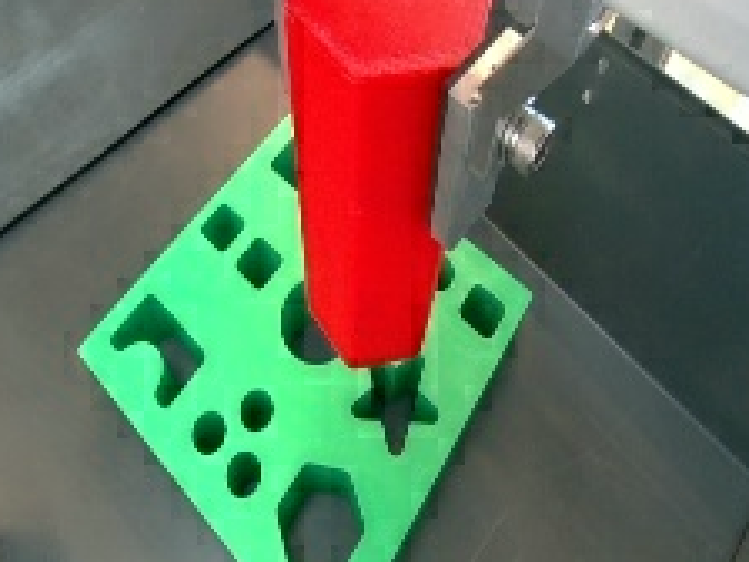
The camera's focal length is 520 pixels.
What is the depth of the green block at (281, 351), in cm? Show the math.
Physical size ≈ 22.3 cm
Edges: (169, 251), (430, 484)
Size in the image = sqrt((430 - 169)^2 + (484 - 251)^2) = 350 px
Depth = focal length * physical size / size in the image = 520 * 22.3 / 350 = 33.1 cm
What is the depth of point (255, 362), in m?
0.351
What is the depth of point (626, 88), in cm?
32.6
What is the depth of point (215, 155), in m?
0.494
